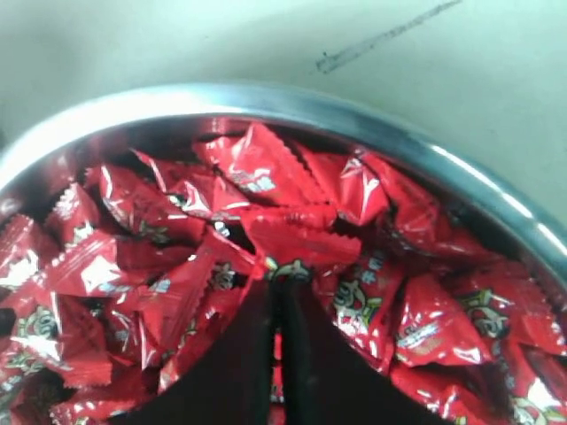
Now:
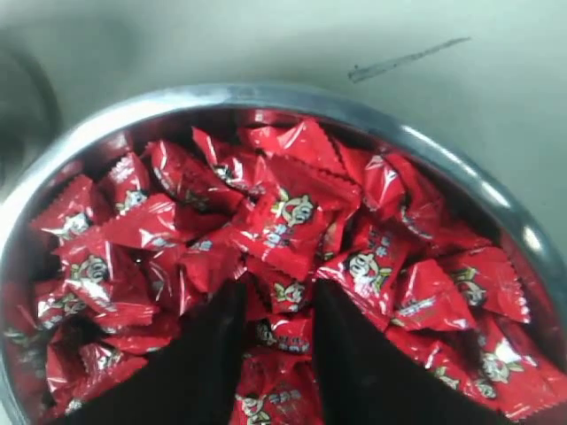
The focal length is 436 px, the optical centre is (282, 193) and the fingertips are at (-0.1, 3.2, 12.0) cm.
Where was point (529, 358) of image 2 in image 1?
out of view
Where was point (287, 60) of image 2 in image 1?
[244, 55]
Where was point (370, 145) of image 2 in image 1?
[341, 147]
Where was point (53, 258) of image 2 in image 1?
[6, 310]
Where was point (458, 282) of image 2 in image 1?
[470, 308]
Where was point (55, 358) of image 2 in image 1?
[19, 423]
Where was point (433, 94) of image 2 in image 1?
[422, 76]
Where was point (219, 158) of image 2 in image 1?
[168, 184]
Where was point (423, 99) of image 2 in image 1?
[411, 84]
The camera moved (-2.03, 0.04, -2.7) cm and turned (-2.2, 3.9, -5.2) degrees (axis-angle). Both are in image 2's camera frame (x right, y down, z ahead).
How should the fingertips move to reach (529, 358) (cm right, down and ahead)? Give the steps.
In image 1: out of view, so can't triangulate
Estimated depth ≈ 14.6 cm
Right of the camera = (x - centre x) * depth / focal length = (529 - 282) * 14.6 / 436 = 8.3 cm
Down from the camera = (y - centre y) * depth / focal length = (358 - 193) * 14.6 / 436 = 5.5 cm
Offset = (right, down, depth) - fingertips = (8.3, 5.5, 14.6) - (-0.1, 3.2, 12.0) = (8.4, 2.3, 2.6) cm
Between the fingers? no
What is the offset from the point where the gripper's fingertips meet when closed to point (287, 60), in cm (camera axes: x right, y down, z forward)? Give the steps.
In image 1: (244, 55)
Lens distortion: small
With the camera's turn undone = (244, 55) rotated by (2.2, -3.9, 5.2) degrees = (227, 31)
Parallax in x = 227 - 287 = -60 px
Pixels from centre = 227 - 282 = -55 px
Depth = (focal length * move right - pixels from centre * move ahead) / parallax = (436 * (-2.03) - (-55) * (-2.7)) / (-60) = (-885.08 - 148.5) / (-60) = -1033.58 / (-60) = 17.2 cm
Right of the camera = (x - centre x) * depth / focal length = (287 - 282) * 17.2 / 436 = 0.2 cm
Down from the camera = (y - centre y) * depth / focal length = (60 - 193) * 17.2 / 436 = -5.2 cm
Offset = (right, down, depth) - fingertips = (0.2, -5.2, 17.2) - (-0.1, 3.2, 12.0) = (0.3, -8.4, 5.2) cm
Between the fingers? no
